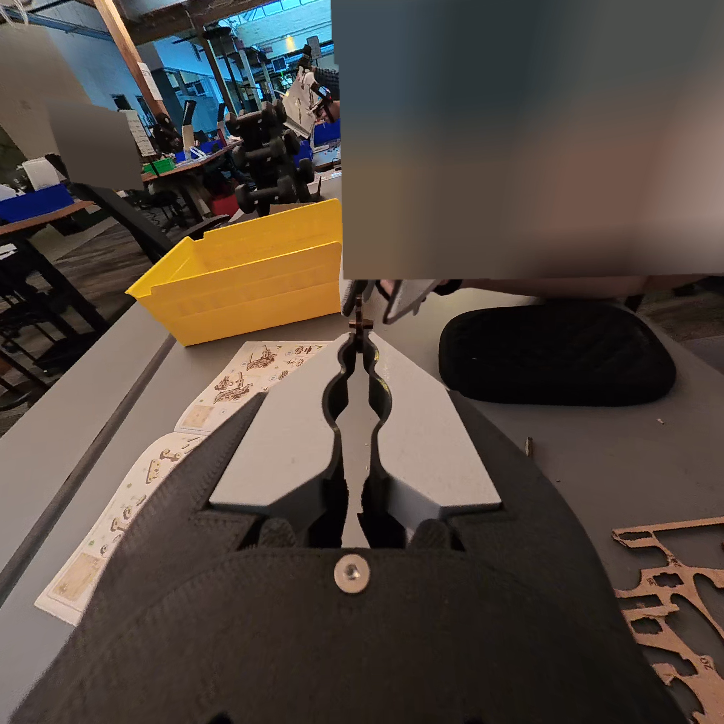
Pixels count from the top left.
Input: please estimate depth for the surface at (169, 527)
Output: Around 6 cm.
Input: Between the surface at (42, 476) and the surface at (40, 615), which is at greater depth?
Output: The surface at (42, 476).
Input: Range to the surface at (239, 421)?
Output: Around 9 cm.
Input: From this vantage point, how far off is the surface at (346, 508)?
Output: Around 23 cm.
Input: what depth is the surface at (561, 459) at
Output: Around 22 cm.
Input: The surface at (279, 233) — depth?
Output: Around 54 cm.
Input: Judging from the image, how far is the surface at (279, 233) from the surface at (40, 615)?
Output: Around 53 cm.
